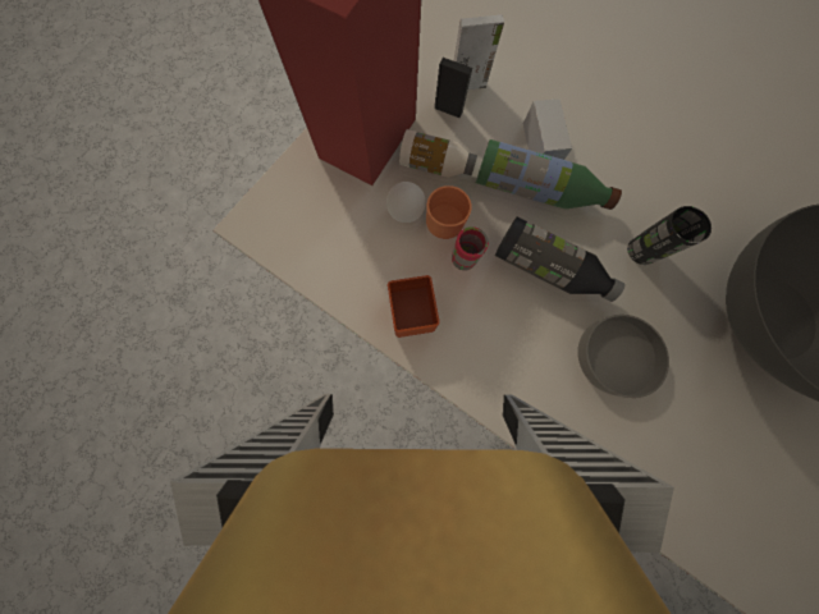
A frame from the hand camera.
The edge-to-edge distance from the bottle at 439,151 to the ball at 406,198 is 1.4 in.
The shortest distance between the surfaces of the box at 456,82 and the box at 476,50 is 1.1 in.
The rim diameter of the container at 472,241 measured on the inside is 1.4 in.
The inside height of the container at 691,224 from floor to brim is 3.4 in.
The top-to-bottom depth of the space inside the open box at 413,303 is 2.0 in.
